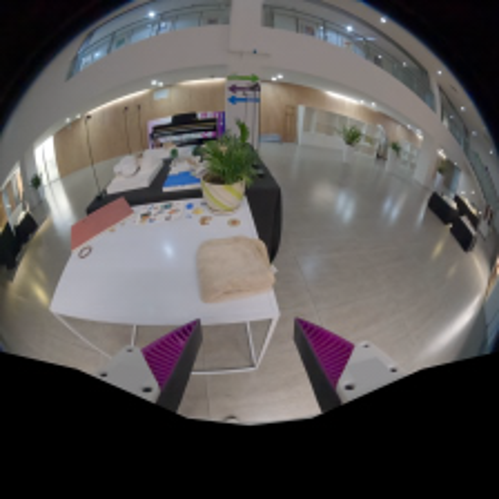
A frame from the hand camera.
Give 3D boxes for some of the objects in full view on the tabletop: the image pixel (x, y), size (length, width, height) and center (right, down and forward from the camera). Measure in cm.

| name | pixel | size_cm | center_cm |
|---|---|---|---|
| beige folded towel | [235, 268] | [21.0, 20.8, 4.1] | [-4.7, 4.8, 56.5] |

